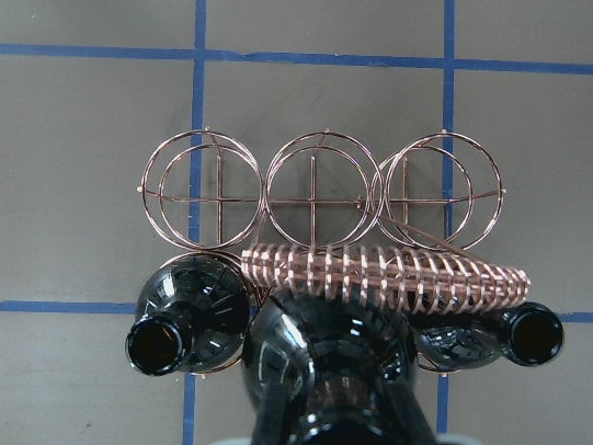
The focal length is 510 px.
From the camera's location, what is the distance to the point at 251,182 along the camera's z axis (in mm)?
475

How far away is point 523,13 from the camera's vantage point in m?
0.482

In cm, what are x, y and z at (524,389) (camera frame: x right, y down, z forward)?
(21.7, 15.9, 47.9)

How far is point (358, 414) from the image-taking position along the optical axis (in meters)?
0.123

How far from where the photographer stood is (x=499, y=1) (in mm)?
482

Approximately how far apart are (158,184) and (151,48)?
0.417ft

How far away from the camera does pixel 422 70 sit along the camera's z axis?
1.573 ft

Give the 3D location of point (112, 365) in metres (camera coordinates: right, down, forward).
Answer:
(-0.171, 0.133, 0.471)

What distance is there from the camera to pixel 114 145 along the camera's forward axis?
47.2cm

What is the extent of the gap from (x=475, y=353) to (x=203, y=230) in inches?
10.49

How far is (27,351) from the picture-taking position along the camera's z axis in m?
0.469

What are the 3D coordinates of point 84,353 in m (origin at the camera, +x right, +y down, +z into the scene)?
(-0.196, 0.122, 0.471)

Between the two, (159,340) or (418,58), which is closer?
(159,340)

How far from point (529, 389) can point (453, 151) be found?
0.781ft

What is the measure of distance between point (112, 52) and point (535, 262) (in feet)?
1.461

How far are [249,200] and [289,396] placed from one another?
1.097 ft

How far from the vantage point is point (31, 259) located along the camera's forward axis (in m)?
0.470

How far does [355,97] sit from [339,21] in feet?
0.240

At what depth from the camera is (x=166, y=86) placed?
47.4 centimetres

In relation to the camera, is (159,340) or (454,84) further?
(454,84)
